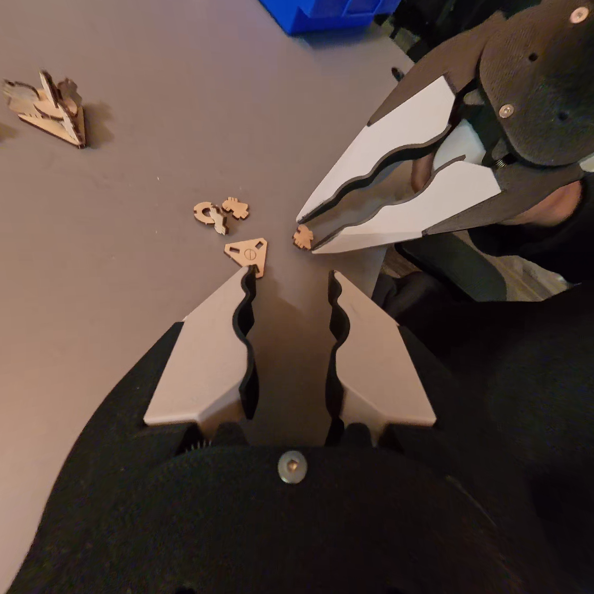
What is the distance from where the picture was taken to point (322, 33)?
0.293 metres

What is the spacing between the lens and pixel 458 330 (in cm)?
21.0

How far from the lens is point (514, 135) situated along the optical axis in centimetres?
11.9

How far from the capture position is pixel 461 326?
212 mm

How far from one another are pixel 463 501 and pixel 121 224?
172 millimetres

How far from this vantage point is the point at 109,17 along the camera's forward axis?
17.2 centimetres

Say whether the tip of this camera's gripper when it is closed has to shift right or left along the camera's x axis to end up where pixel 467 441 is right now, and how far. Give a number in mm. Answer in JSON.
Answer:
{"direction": "right", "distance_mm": 40}

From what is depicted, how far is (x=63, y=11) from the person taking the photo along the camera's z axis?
15.8 cm

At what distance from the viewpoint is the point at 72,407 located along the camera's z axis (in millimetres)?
105

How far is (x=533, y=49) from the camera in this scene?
11.3 cm

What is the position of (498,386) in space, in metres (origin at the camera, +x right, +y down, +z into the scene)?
(0.124, 0.055, 0.153)

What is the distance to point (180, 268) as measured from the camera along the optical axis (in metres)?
0.142

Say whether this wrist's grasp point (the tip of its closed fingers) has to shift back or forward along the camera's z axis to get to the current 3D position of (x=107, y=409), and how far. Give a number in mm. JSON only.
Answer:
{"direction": "back", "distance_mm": 89}

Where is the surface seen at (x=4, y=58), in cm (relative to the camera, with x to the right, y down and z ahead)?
(-15.8, -12.9, 13.5)

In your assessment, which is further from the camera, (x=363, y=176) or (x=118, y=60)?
(x=118, y=60)

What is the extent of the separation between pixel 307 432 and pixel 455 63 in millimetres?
208

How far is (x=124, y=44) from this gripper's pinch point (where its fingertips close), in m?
0.198

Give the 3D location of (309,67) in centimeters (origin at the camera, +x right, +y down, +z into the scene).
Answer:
(1.3, -23.9, 26.0)

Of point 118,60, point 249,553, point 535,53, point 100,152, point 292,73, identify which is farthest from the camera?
point 292,73

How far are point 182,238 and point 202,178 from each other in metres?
0.048

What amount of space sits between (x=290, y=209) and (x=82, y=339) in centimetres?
14.8

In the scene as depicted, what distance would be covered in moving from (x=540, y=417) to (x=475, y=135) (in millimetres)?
159

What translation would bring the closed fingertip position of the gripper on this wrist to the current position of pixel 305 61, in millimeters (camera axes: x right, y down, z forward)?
(8, -230, 106)

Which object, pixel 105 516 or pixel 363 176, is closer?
pixel 105 516

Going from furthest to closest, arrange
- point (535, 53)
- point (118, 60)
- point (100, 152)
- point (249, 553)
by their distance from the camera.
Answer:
point (118, 60) → point (100, 152) → point (535, 53) → point (249, 553)

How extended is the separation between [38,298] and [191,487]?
120 mm
